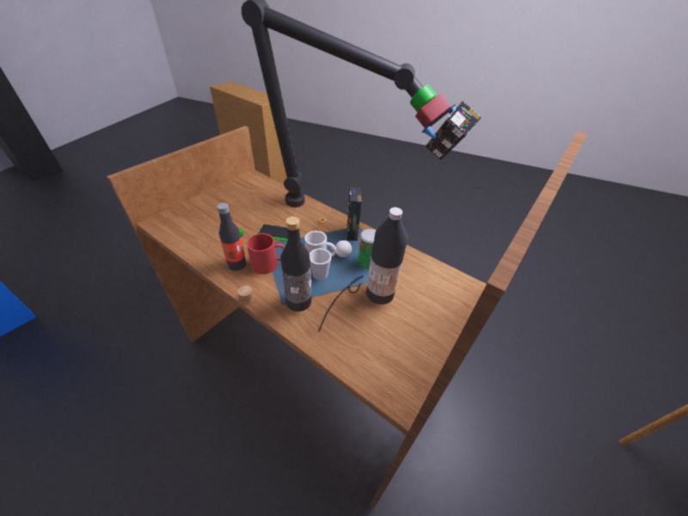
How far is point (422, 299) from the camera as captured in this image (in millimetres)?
996

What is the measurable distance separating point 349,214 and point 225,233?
40.2 cm

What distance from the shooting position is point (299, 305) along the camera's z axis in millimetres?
920

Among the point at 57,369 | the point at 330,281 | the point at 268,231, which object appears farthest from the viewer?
the point at 57,369

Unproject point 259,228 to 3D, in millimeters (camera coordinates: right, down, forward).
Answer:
(-316, -111, 1207)

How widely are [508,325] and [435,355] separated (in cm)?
129.0

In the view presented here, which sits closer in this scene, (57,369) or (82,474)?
(82,474)

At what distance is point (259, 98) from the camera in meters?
2.371

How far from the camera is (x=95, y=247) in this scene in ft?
7.282

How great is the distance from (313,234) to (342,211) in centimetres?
161.4

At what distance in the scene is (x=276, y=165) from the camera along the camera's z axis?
8.716ft

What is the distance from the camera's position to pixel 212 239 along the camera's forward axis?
115.0cm

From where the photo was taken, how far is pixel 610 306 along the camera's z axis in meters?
2.058

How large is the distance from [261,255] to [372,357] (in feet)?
1.447

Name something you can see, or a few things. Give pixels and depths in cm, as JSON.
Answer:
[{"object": "bottle", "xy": [296, 269], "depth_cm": 81.8}, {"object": "mug", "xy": [262, 258], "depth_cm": 98.9}, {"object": "box", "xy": [353, 213], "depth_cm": 109.5}]

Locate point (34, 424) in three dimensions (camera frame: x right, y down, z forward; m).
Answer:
(-1.347, 0.725, 1.410)

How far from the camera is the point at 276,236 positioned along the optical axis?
1.161 metres

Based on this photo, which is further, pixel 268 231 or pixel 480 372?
pixel 480 372
